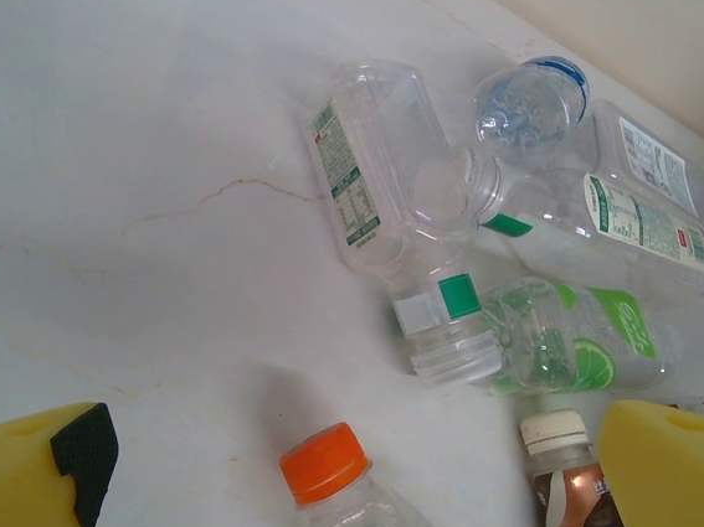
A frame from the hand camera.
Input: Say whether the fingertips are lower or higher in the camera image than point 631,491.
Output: Higher
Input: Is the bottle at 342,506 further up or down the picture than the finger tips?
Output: Down
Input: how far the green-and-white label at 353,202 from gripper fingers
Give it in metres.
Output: About 0.151 metres
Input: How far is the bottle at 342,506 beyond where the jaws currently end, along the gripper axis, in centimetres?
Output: About 4.5 centimetres
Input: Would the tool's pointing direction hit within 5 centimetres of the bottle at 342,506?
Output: No
